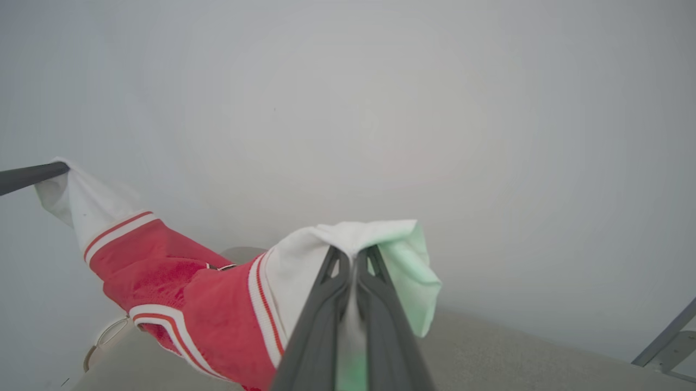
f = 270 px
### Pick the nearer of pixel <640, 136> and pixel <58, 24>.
Pixel <640, 136>

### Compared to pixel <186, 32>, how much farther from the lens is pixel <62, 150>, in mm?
~179 millimetres

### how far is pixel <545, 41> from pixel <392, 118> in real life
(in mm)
~232 millimetres

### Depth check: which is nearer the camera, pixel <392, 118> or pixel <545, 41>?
Pixel <545, 41>

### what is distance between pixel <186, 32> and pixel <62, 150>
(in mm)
~553 millimetres

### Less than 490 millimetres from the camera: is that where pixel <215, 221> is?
No

